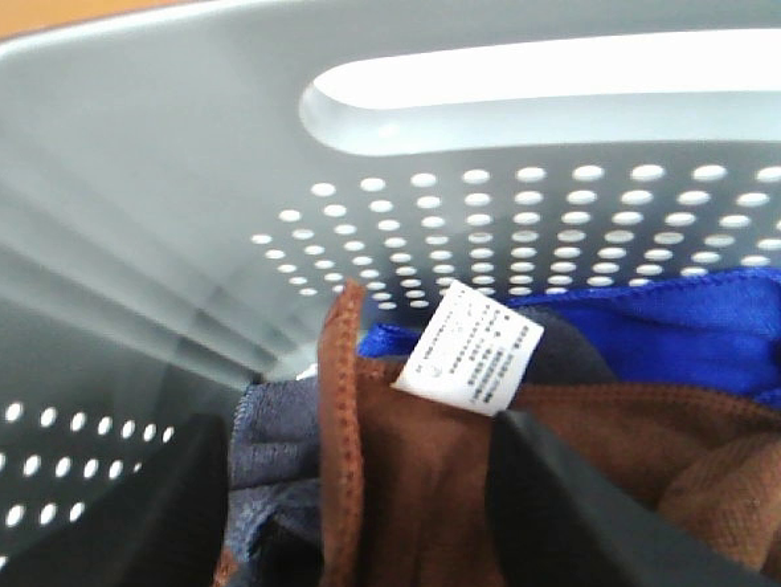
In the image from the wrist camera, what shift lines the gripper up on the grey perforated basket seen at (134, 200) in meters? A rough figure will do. left 0.04 m; up 0.04 m
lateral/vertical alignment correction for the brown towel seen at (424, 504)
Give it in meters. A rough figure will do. right 0.02 m; down 0.02 m
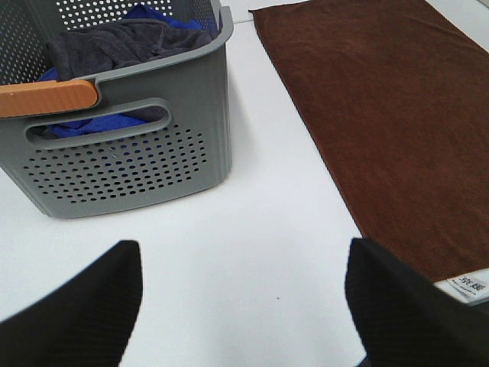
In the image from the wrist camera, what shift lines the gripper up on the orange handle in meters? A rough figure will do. left 0.14 m; up 0.02 m
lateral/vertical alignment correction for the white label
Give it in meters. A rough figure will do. right 0.21 m; down 0.16 m
